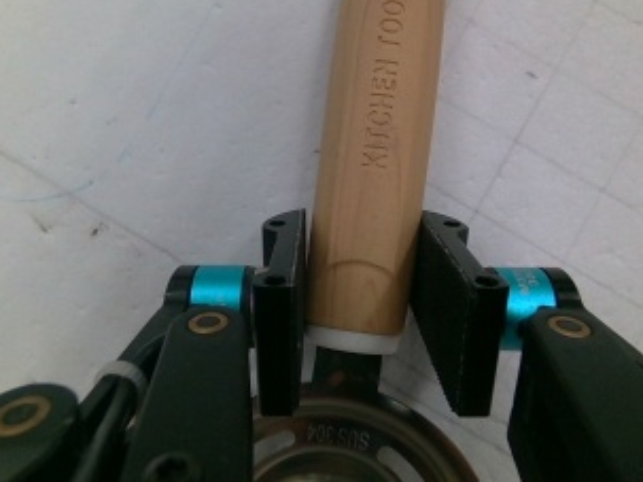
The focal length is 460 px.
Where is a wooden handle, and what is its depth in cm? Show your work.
Position in the image: (383, 83)
Edges: (320, 152), (426, 165)
Size in the image = sqrt((426 - 320)**2 + (165 - 152)**2) = 107 px
Actual size ~ 2.1 cm
Distance = focal length * actual size / size in the image = 460 * 2.1 / 107 = 9.0 cm
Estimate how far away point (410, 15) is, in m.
0.09
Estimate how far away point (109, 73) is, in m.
0.11
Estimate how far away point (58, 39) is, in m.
0.12
